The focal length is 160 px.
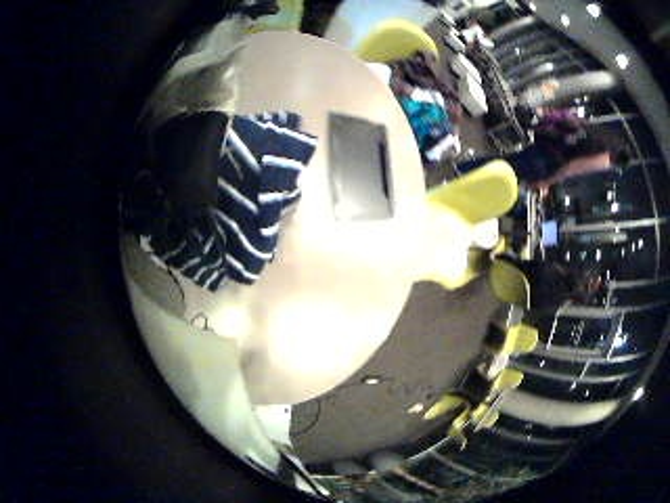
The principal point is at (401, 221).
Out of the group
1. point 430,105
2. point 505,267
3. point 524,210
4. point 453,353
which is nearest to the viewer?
point 430,105

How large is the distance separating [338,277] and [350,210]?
122 millimetres

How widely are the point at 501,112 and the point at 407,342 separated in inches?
176.75

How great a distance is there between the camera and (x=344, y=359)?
0.233 meters

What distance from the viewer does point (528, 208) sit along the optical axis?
5.552 ft

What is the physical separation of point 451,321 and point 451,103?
1907 millimetres

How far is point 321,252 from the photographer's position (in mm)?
243

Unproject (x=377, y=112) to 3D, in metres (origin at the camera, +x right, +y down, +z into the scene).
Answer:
(-0.058, -0.263, 0.329)

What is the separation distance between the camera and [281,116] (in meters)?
0.199

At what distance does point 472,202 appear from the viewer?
774 millimetres

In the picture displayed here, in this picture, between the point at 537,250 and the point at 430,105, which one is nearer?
the point at 430,105

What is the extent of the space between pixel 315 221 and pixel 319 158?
113 millimetres

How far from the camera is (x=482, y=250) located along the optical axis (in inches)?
64.89

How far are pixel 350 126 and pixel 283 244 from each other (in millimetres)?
256

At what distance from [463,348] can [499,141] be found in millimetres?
3548

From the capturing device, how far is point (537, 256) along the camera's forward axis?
4.032ft

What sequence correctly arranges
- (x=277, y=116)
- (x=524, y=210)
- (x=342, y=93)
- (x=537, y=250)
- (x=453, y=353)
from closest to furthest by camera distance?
(x=277, y=116), (x=342, y=93), (x=537, y=250), (x=453, y=353), (x=524, y=210)

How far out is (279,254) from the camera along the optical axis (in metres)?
0.204

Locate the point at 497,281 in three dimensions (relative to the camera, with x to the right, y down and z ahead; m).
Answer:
(0.785, 0.497, 1.122)

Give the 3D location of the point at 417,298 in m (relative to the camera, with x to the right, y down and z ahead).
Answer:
(0.139, 0.679, 1.294)

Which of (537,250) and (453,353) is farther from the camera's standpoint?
(453,353)

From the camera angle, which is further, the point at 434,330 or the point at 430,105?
the point at 434,330

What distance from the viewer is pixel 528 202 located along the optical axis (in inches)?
65.25
